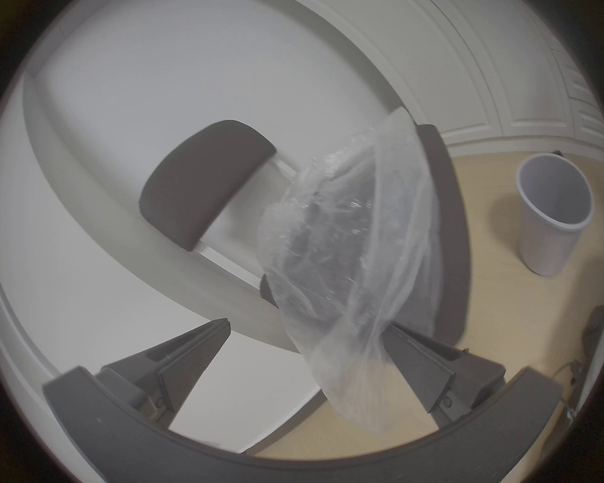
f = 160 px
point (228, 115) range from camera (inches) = 18
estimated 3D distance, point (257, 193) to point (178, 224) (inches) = 12
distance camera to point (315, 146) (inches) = 24
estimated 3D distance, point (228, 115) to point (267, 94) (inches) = 7
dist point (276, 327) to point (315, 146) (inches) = 27
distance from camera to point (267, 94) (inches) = 19
